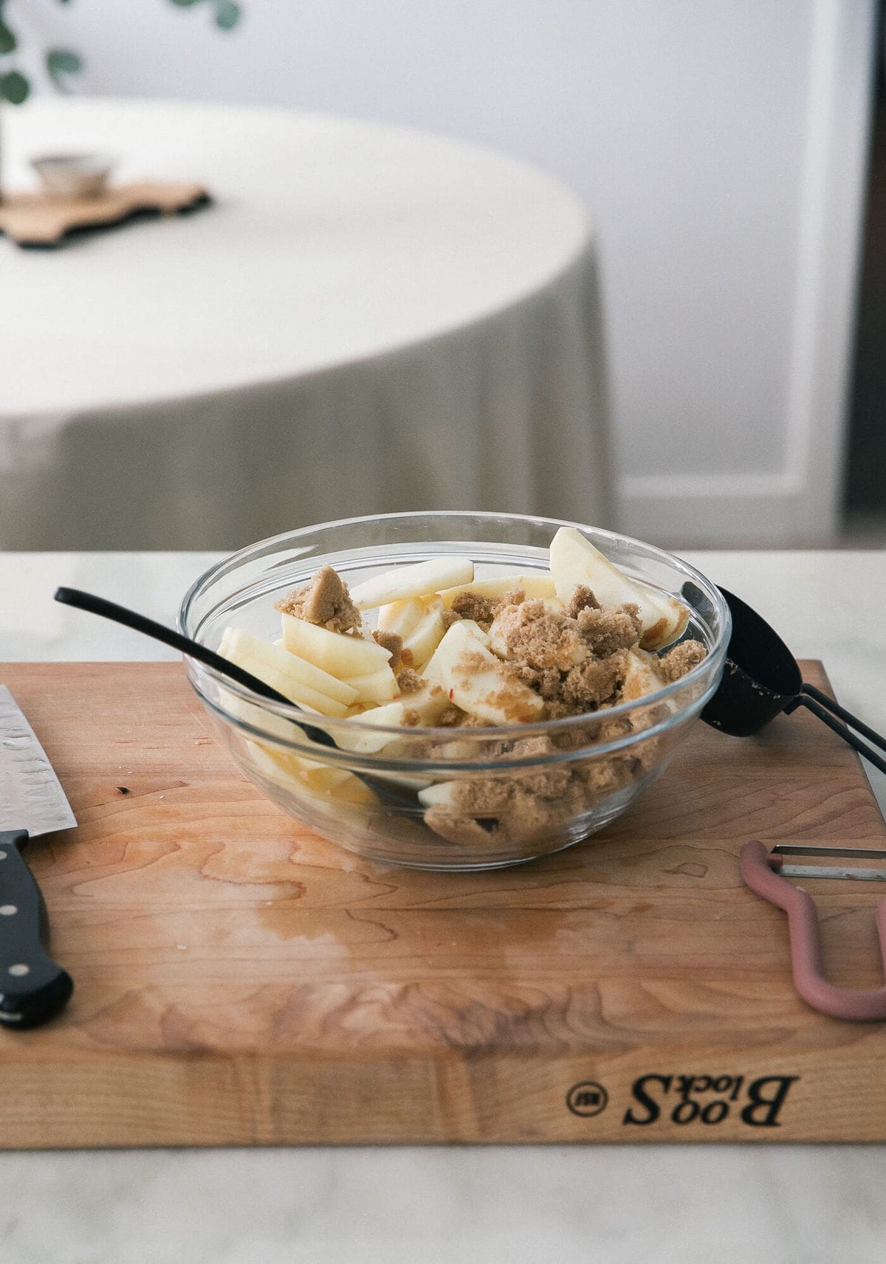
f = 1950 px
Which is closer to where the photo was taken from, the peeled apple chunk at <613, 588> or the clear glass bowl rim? The clear glass bowl rim.
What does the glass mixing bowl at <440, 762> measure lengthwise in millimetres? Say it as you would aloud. Two hundred thirty-six millimetres.
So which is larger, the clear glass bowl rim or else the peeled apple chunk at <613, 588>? The clear glass bowl rim.
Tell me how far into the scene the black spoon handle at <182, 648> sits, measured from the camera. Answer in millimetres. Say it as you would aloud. Eight hundred ninety-nine millimetres.
